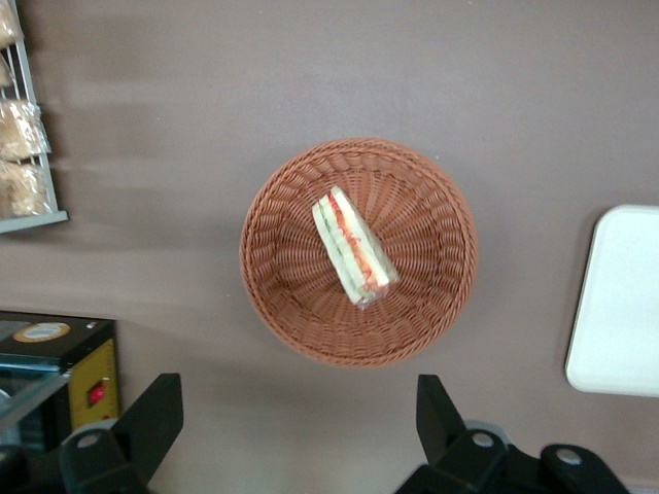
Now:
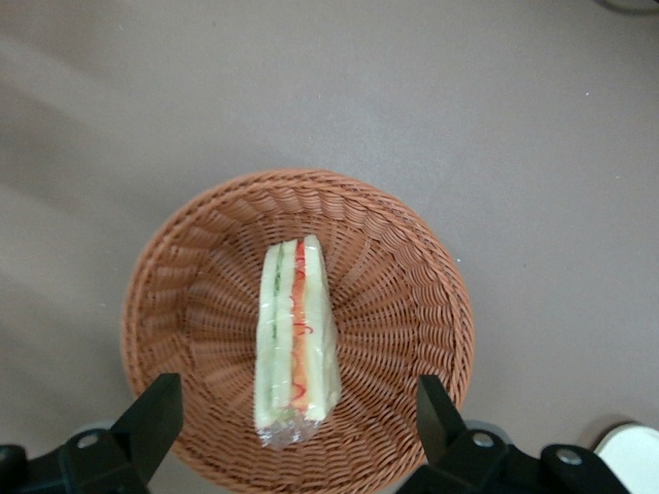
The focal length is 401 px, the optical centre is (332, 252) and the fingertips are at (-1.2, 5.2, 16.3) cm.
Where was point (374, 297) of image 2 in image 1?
[392, 207]
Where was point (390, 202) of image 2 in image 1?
[371, 141]
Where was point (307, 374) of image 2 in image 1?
[367, 262]
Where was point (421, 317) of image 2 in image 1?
[428, 205]
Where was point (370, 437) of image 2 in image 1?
[433, 298]
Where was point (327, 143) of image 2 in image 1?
[316, 124]
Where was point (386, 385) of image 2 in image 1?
[428, 260]
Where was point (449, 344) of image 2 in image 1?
[452, 212]
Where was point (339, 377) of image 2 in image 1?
[393, 265]
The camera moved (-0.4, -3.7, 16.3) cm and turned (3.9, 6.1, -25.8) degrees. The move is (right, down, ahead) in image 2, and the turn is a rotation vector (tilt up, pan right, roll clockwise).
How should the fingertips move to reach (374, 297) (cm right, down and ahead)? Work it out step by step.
In image 1: (392, 207)
Lens distortion: small
Without the rotation = (392, 207) rotated by (-3.9, -6.1, 25.8) degrees = (357, 255)
Parallax in y = 255 − 297 = -42 px
Pixels from centre = 255 − 252 = 3 px
Depth = (focal length × move down − pixels from centre × move ahead) / parallax = (401 × (-3.7) − 3 × 16.3) / (-42) = (-1483.7 − 48.9) / (-42) = -1532.6 / (-42) = 36.5 cm
Right of the camera = (x − centre x) × depth / focal length = (374 − 332) × 36.5 / 401 = 3.8 cm
Down from the camera = (y − centre y) × depth / focal length = (297 − 252) × 36.5 / 401 = 4.1 cm
Offset = (right, down, depth) − fingertips = (3.8, 4.1, 36.5) − (-1.2, 5.2, 16.3) = (5.0, -1.1, 20.2) cm
Between the fingers? no
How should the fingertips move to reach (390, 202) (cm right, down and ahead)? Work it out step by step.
In image 1: (371, 141)
Lens distortion: small
Without the rotation = (371, 141) rotated by (-3.9, -6.1, 25.8) degrees = (367, 188)
Parallax in x = 367 − 390 = -23 px
Pixels from centre = 367 − 332 = 35 px
Depth = (focal length × move right − pixels from centre × move ahead) / parallax = (401 × (-0.4) − 35 × 16.3) / (-23) = (-160.4 − 570.5) / (-23) = -730.9 / (-23) = 31.8 cm
Right of the camera = (x − centre x) × depth / focal length = (390 − 332) × 31.8 / 401 = 4.6 cm
Down from the camera = (y − centre y) × depth / focal length = (202 − 252) × 31.8 / 401 = -4.0 cm
Offset = (right, down, depth) − fingertips = (4.6, -4.0, 31.8) − (-1.2, 5.2, 16.3) = (5.8, -9.2, 15.5) cm
Between the fingers? no
